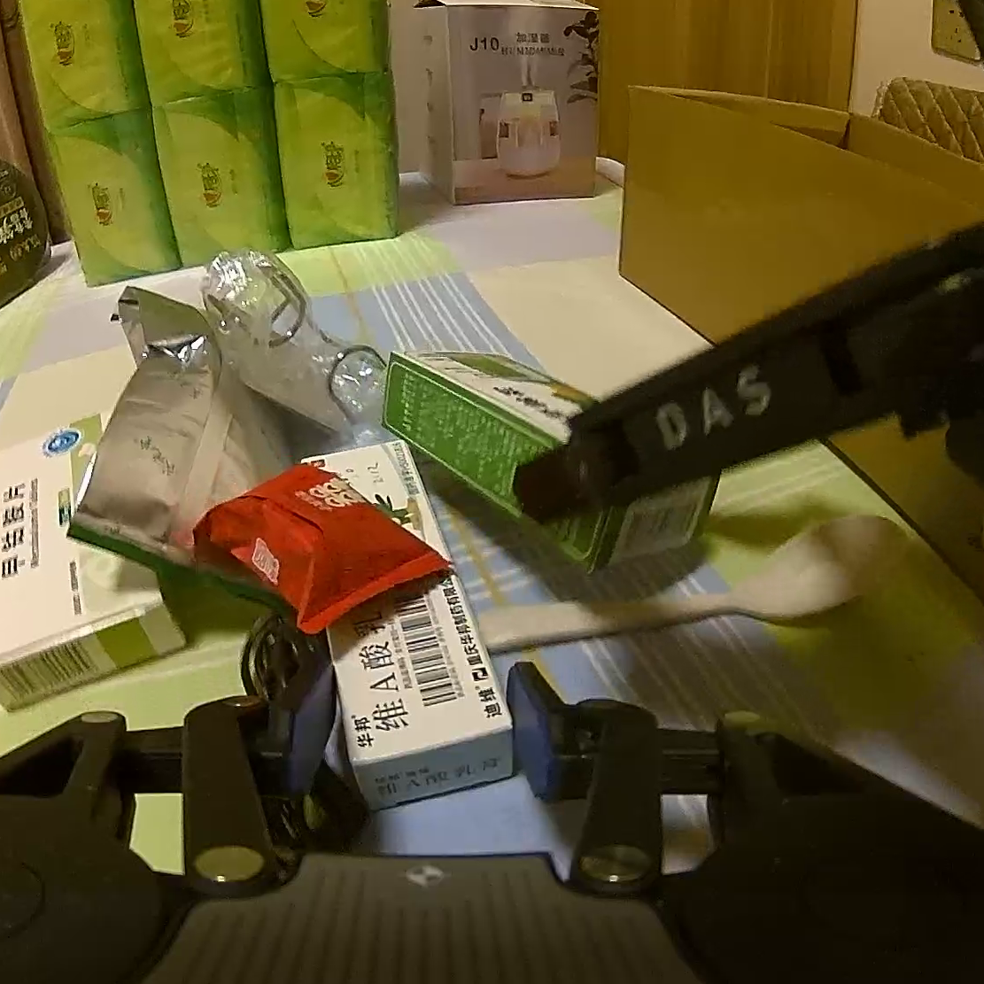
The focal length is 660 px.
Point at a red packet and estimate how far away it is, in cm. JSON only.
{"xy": [306, 531], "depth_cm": 15.8}
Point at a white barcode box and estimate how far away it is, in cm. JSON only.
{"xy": [419, 687], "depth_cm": 14.5}
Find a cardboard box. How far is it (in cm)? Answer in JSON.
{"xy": [513, 76], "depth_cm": 44.6}
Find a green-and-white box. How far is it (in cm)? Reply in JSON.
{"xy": [60, 612], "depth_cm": 18.2}
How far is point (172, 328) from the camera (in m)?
0.232
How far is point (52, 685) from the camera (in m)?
0.184
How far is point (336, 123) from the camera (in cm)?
39.4
